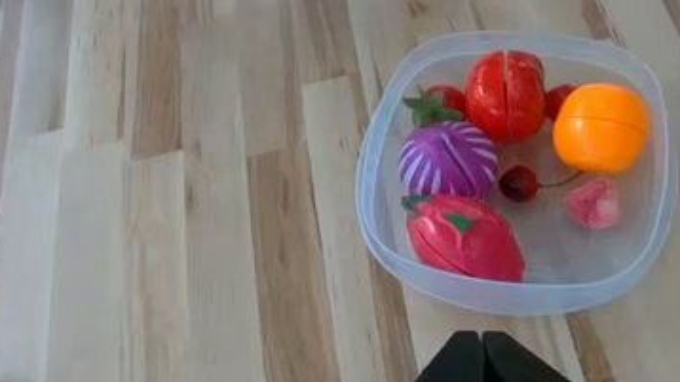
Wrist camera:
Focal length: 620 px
[request] Depth to the orange fruit at pixel 601,128, please. A rough figure will do. Don't use digits.
[reply] three hundred twenty-five millimetres
[request] Give the depth of the point at 177,84 relative to the camera. A rough figure will do. Don't use digits.
[reply] four hundred eighty-two millimetres
[request] The point at 219,179 nearer to the lens than the point at 521,365?
[reply] no
[request] Give the depth of the point at 200,365 relative to the camera. A rough figure will do. Don't use digits.
[reply] three hundred sixty-eight millimetres
[request] Work out how far the point at 274,124 is from the camera's viewpoint. A rough figure will do. Don't use digits.
[reply] four hundred forty-three millimetres
[request] Say the depth of the point at 301,76. A rough figure will do. Don't use digits.
[reply] four hundred fifty-nine millimetres
[request] How far from the camera would you say the point at 40,143 is? A rough figure will do. Don't use digits.
[reply] four hundred eighty-four millimetres
